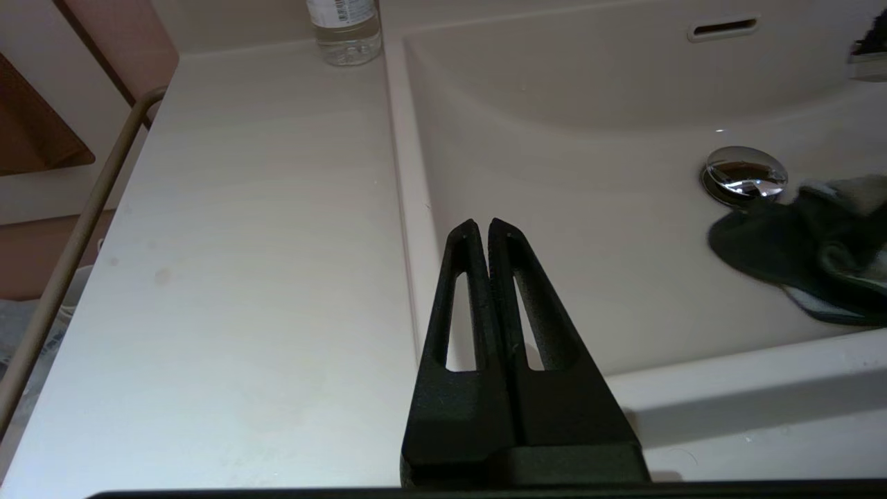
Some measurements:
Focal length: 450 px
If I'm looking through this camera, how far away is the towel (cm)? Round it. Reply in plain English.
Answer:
34 centimeters from the camera.
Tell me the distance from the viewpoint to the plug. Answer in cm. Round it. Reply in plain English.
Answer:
Somewhere near 41 centimeters.
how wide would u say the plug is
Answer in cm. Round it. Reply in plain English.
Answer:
Somewhere near 7 centimeters.
